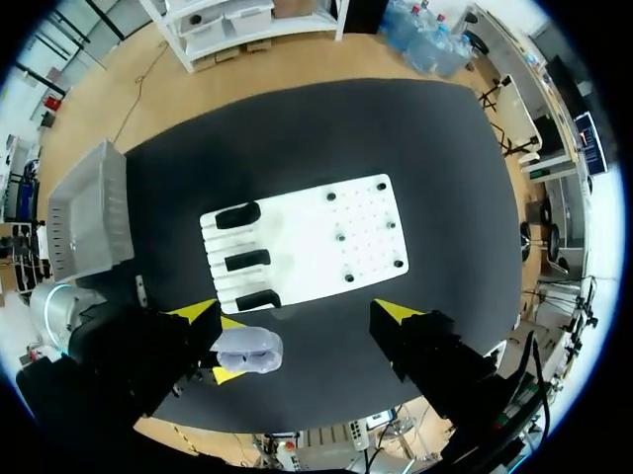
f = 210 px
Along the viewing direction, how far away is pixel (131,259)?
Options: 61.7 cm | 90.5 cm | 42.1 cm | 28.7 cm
28.7 cm
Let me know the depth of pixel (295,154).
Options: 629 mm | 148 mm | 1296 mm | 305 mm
305 mm
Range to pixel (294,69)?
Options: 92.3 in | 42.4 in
42.4 in
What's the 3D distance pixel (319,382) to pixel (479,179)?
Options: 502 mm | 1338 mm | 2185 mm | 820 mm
502 mm
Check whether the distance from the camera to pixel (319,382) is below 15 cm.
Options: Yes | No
No
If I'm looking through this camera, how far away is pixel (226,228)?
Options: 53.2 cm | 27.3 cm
27.3 cm
